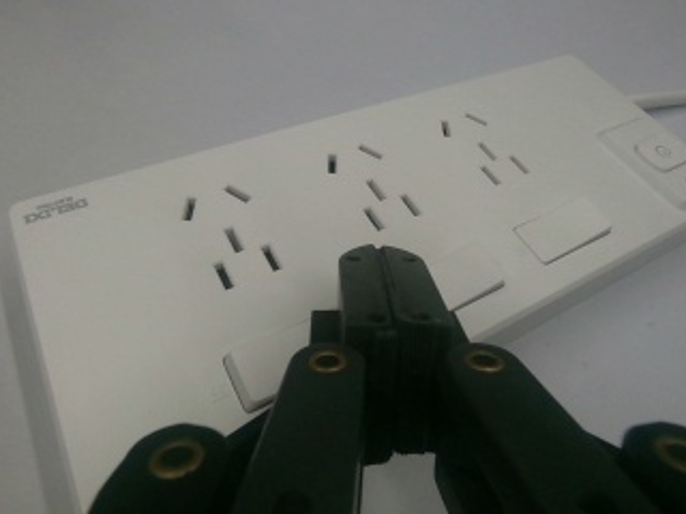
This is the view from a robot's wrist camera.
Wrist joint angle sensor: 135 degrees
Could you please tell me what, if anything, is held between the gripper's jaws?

Nothing; the jaws look closed and empty.

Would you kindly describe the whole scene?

A white power strip with three groups of socket slots and several switches lies on a plain, pale surface. A black gripper with brass-coloured rings at its joints reaches in from the bottom, with its jaws together in front of the strip. A white cable leaves the strip at the upper right.

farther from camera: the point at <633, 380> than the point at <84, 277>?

yep

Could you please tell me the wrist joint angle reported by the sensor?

The wrist joint angle is 135 degrees.

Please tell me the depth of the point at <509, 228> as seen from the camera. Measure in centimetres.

The depth is 14.0 centimetres.

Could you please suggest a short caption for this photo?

Robot gripper above a white power strip

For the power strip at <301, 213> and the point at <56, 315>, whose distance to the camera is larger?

That's the power strip at <301, 213>.

